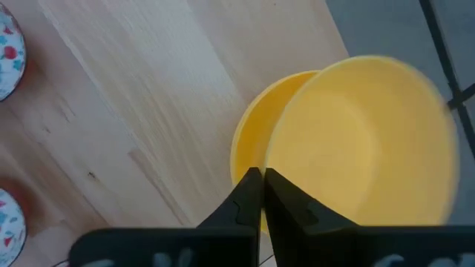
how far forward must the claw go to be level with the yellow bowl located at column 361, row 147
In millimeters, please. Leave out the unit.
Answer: 42
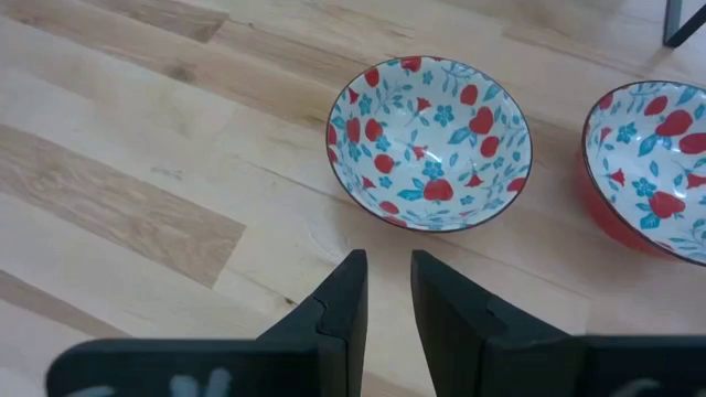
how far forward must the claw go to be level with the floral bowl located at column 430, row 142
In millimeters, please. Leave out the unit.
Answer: 160
